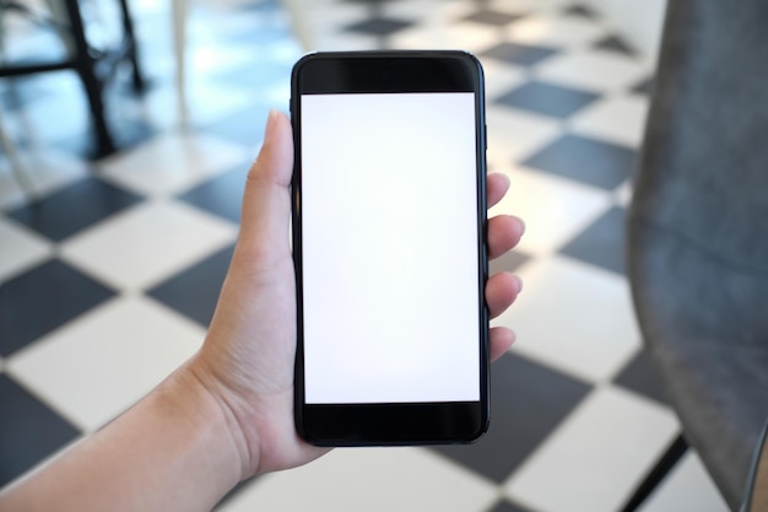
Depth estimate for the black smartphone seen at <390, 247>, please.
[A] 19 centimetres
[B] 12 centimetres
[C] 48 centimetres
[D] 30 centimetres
[C] 48 centimetres
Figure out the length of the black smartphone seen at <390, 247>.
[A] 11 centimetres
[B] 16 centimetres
[B] 16 centimetres
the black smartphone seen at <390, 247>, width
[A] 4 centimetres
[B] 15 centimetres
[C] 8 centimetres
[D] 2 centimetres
[C] 8 centimetres
